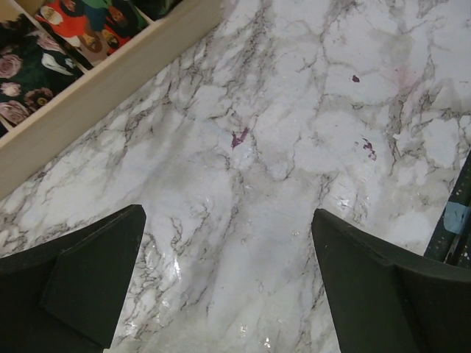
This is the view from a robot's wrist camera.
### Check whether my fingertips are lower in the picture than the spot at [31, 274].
no

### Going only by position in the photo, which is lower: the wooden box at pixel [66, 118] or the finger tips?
the finger tips

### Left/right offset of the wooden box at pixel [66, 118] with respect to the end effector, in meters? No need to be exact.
left: 0.15 meters

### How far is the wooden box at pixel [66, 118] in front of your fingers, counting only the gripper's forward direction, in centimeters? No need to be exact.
12 centimeters

